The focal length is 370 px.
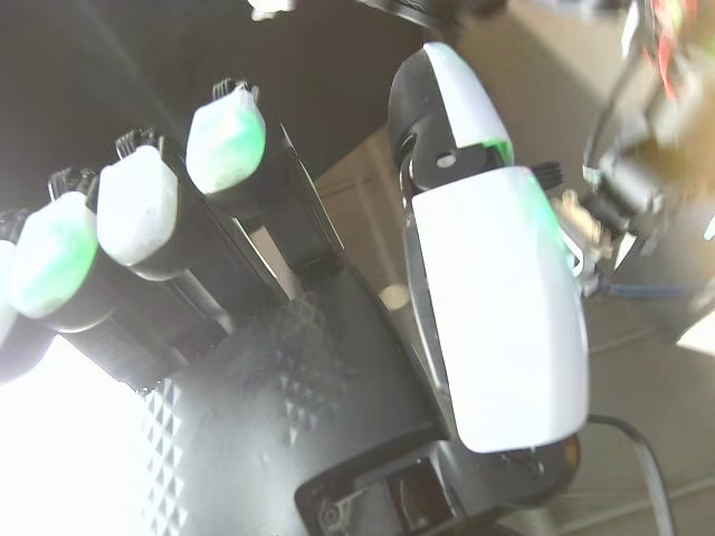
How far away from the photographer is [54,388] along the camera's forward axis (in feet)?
1.544

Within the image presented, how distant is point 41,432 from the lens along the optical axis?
44.6cm

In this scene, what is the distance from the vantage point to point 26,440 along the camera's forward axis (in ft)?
1.422
